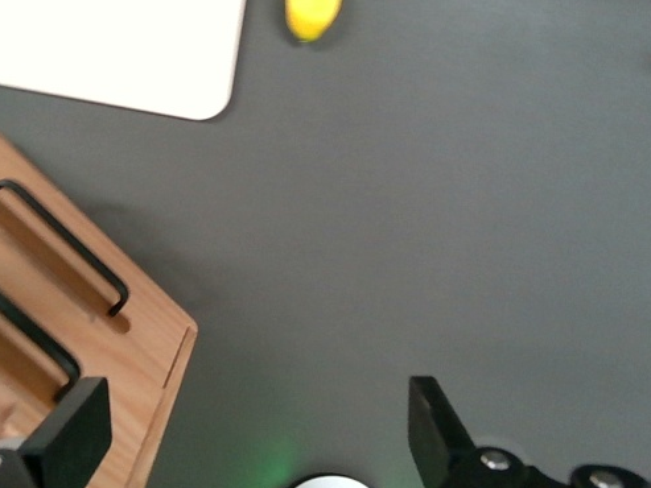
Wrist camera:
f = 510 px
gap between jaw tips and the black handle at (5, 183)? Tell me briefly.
414 mm.

